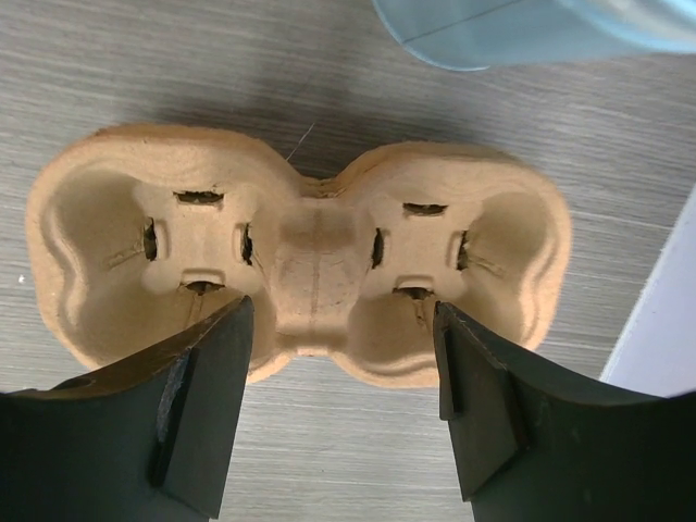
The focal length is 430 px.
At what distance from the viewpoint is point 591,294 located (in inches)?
10.88

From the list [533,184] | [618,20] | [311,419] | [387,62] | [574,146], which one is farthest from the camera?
[311,419]

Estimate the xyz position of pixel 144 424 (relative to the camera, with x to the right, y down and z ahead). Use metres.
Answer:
(-0.035, 0.028, 0.071)

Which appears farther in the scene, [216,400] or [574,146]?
[574,146]

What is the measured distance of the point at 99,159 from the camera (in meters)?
0.15

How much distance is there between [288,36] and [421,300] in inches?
5.68

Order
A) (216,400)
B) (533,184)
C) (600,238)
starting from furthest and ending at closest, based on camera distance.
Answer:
(600,238) → (533,184) → (216,400)

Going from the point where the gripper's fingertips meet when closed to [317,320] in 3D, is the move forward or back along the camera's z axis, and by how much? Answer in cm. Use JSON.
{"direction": "forward", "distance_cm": 3.3}

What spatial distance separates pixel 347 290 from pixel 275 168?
0.188ft

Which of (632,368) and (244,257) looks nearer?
(244,257)

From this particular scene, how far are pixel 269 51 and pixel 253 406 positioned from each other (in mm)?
211

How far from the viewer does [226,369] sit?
0.12 meters

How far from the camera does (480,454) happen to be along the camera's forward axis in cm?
9.6

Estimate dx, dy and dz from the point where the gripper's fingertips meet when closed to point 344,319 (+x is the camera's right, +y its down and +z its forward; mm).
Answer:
(0, 7, 35)

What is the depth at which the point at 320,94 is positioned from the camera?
0.21 meters

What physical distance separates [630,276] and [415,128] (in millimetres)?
176

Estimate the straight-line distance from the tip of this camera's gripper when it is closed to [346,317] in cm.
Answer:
3.5

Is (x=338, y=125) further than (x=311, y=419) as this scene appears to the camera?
No

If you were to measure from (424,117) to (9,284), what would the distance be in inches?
9.46

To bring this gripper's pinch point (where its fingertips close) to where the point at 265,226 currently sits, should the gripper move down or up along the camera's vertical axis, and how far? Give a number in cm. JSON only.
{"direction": "up", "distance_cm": 3.2}

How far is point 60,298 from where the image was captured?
0.17 m

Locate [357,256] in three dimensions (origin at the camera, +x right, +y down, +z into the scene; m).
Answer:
(0.003, -0.002, 0.172)

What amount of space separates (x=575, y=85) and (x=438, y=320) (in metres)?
0.17

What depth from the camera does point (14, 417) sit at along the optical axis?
0.04m

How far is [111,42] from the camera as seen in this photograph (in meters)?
0.19

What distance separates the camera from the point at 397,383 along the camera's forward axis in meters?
0.19

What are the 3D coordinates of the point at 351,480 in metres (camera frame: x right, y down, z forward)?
(0.002, 0.163, 0.314)
